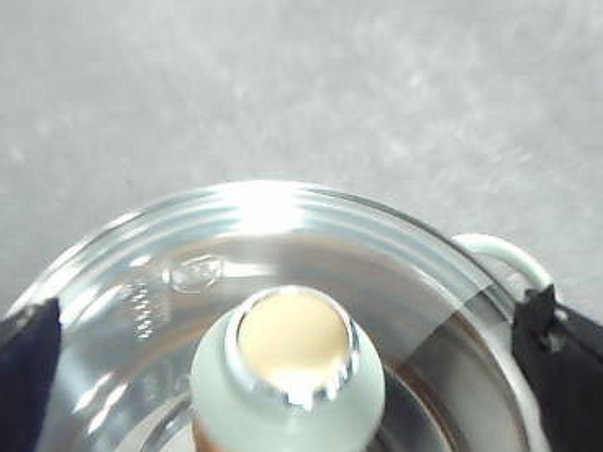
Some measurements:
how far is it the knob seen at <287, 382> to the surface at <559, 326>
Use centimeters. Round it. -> It's about 14 centimeters.
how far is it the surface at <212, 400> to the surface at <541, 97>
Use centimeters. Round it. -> It's about 47 centimeters.
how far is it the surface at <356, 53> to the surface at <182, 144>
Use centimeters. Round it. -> It's about 19 centimeters.
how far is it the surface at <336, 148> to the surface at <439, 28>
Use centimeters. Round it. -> It's about 19 centimeters.
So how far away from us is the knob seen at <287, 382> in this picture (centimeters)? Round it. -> Around 24 centimeters.
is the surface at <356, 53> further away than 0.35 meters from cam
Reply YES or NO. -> YES
